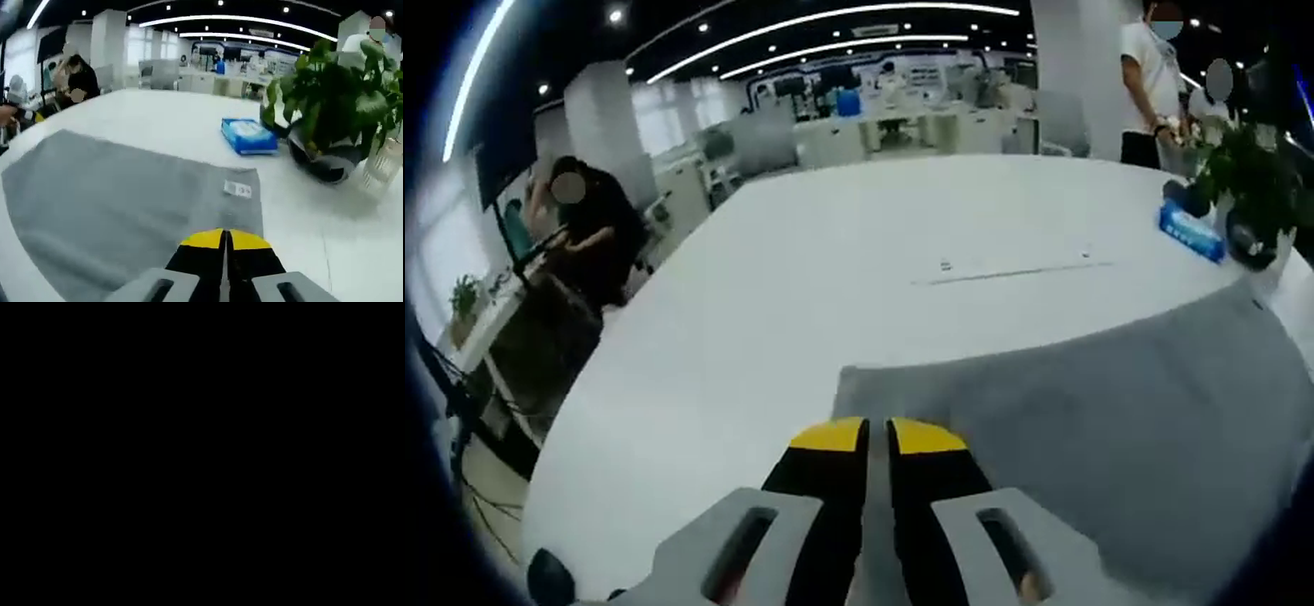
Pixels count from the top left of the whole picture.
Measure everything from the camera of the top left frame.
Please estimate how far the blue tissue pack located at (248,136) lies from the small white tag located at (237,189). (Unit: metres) Approximately 0.152 metres
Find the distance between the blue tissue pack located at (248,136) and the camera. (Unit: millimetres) Approximately 381 millimetres
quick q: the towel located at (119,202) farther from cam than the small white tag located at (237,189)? No
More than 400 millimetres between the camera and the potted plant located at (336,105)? No
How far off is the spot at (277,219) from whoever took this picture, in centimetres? Approximately 21.6 centimetres
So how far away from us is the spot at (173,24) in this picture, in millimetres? Approximately 4996 millimetres
